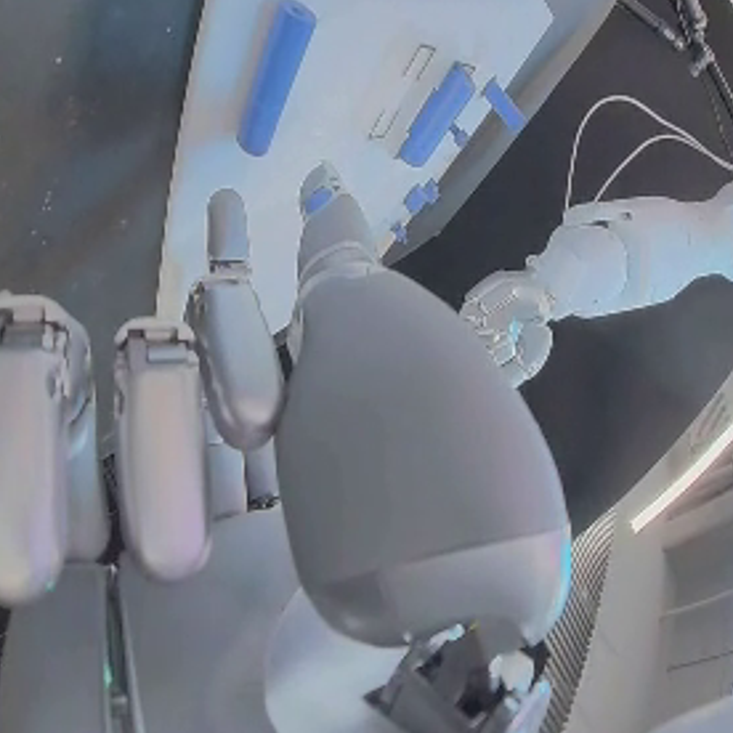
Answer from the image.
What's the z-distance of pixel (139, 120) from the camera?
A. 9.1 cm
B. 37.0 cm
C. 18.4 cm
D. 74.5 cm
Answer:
A
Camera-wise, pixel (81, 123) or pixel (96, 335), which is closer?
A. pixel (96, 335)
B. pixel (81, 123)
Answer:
B
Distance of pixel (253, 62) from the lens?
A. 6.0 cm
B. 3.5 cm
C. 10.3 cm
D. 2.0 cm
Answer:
C
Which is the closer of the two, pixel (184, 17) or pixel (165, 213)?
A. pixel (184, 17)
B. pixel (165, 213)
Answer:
A
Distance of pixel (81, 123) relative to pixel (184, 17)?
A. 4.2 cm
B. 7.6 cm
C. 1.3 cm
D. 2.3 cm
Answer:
A
